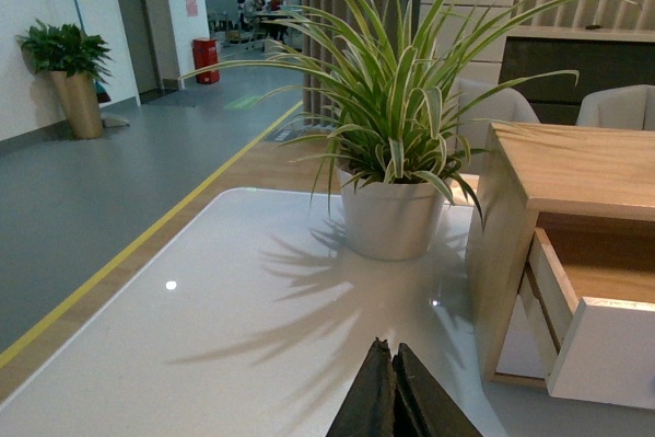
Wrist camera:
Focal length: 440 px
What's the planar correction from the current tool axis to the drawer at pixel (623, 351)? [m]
It's 0.157 m to the right and 0.106 m down.
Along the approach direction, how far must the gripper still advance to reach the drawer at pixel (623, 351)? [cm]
Around 12.2 cm to go.
